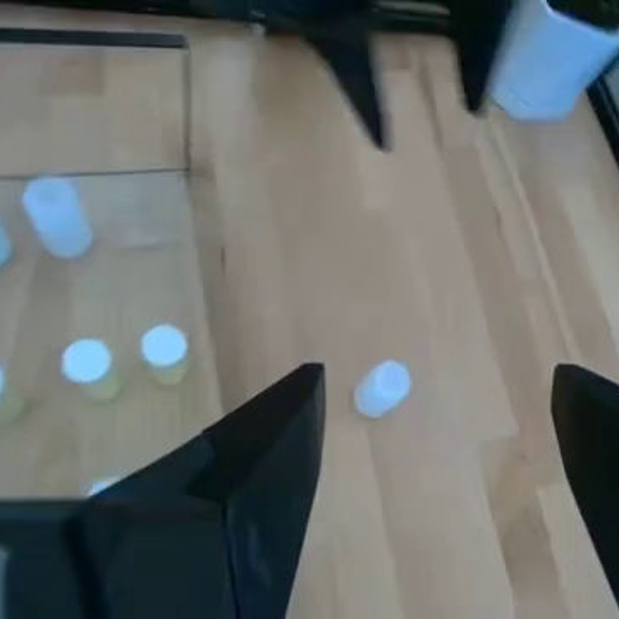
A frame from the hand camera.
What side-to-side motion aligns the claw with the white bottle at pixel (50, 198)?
227 millimetres to the left.

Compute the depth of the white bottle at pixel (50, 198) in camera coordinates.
362 millimetres.

